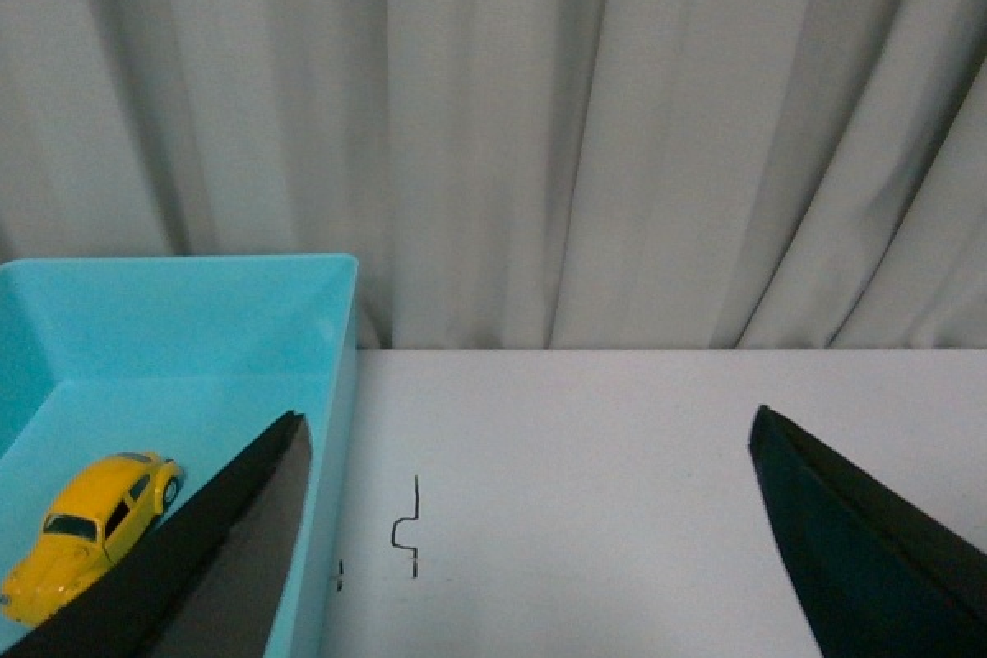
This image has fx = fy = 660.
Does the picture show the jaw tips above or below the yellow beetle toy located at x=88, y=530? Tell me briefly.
The jaw tips appear above the yellow beetle toy located at x=88, y=530 in the picture.
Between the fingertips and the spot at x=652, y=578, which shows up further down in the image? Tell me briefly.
The spot at x=652, y=578 is further down in the image.
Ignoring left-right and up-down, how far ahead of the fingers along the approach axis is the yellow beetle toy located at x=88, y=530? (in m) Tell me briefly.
About 0.143 m.
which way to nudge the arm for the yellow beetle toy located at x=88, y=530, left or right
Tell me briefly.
Hmm, left.
